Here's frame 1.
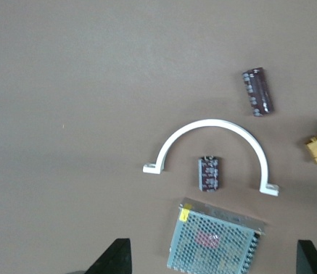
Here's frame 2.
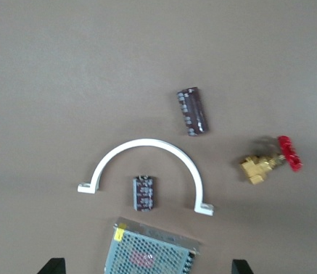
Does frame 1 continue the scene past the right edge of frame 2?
no
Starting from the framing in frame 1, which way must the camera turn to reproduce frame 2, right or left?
right
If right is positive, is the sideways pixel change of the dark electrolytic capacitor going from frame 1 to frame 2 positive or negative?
negative
